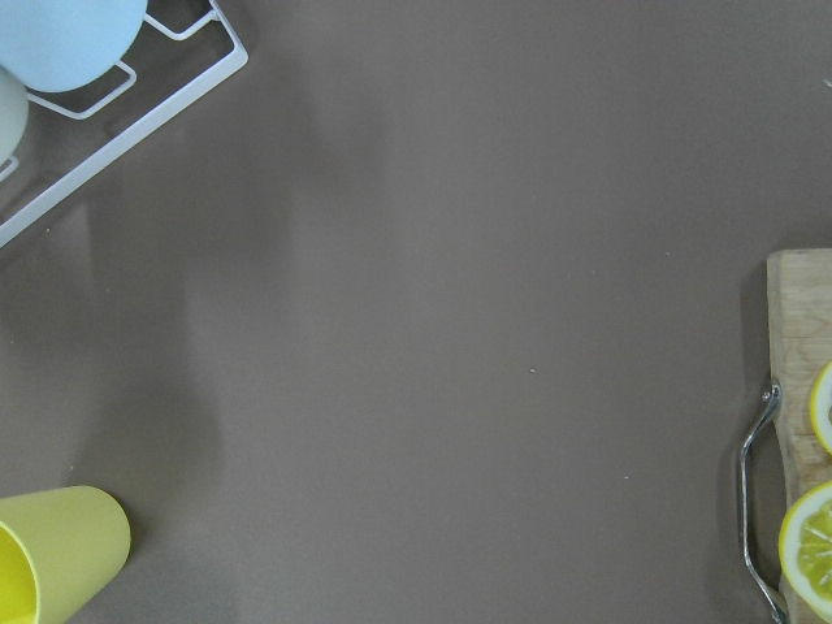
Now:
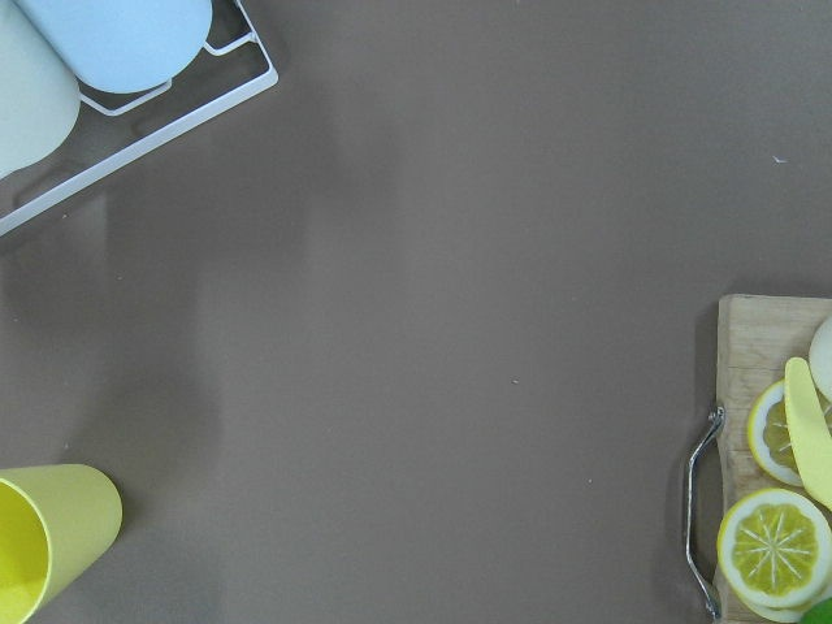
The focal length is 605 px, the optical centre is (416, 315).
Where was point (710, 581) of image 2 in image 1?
[775, 588]
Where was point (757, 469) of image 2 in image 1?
[824, 456]
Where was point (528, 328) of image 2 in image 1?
[543, 309]
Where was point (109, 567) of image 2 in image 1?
[123, 588]
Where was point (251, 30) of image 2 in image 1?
[212, 7]
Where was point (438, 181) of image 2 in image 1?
[430, 152]
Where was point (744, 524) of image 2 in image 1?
[810, 523]
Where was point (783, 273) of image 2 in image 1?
out of view
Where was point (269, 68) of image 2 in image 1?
[235, 47]
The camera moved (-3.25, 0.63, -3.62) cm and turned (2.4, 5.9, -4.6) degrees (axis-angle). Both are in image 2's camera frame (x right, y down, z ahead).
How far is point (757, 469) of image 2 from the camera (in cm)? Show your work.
Match in image 1: (824, 456)
Lens distortion: small
Corrected for the turn = (824, 456) rotated by (-2.4, -5.9, 4.6) degrees = (730, 502)
Shift in y = 502 - 469 = 33 px
Pixels from centre = 502 - 315 = 187 px
Depth = (focal length * move down - pixels from centre * move ahead) / shift = (605 * 0.63 - 187 * (-3.62)) / 33 = (381.15 - (-676.94)) / 33 = 1058.09 / 33 = 32.1 cm
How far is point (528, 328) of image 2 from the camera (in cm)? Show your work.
Match in image 1: (543, 309)
Lens distortion: small
Corrected for the turn = (543, 309) rotated by (-2.4, -5.9, 4.6) degrees = (478, 342)
Shift in x = 478 - 528 = -50 px
Pixels from centre = 478 - 416 = 62 px
Depth = (focal length * move right - pixels from centre * move ahead) / shift = (605 * (-3.25) - 62 * (-3.62)) / (-50) = (-1966.25 - (-224.44)) / (-50) = -1741.81 / (-50) = 34.8 cm
